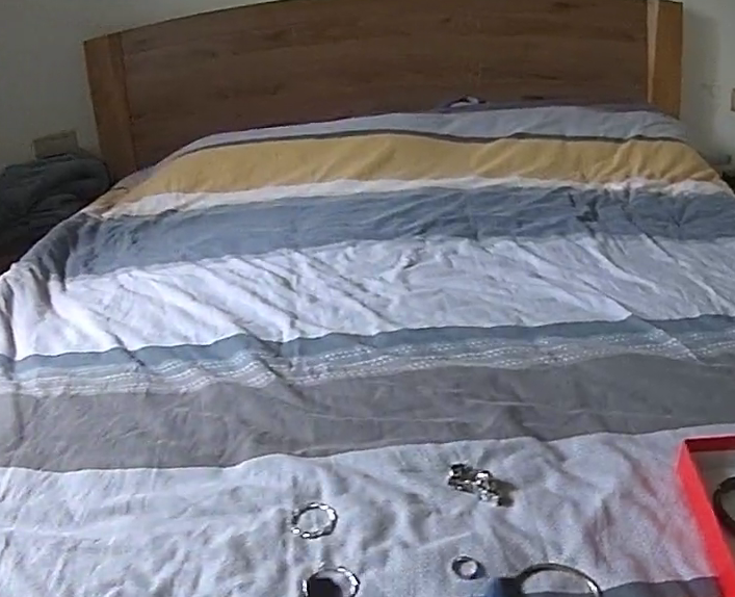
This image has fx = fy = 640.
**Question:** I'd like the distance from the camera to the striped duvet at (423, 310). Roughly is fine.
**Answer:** 0.87 meters

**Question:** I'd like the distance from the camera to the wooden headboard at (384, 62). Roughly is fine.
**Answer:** 1.84 meters

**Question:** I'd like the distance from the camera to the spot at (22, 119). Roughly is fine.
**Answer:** 1.90 meters

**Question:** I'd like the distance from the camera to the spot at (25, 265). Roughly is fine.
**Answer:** 1.14 meters

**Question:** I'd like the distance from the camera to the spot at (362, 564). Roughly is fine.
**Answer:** 0.46 meters

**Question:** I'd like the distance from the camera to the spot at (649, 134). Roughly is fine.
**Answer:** 1.60 meters

